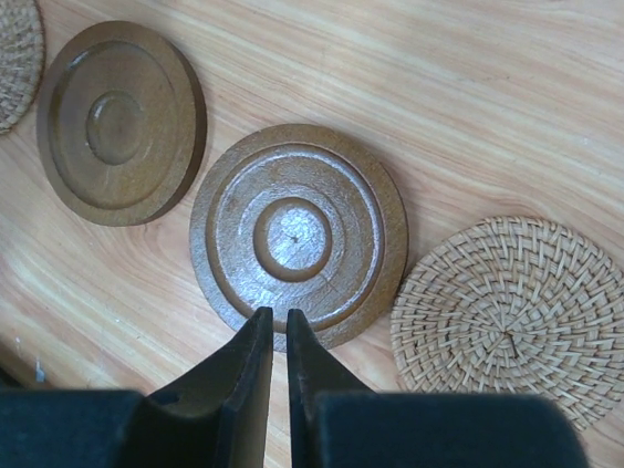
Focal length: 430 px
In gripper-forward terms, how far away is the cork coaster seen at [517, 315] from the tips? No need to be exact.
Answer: around 2 centimetres
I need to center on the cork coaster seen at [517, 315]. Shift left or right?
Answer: right
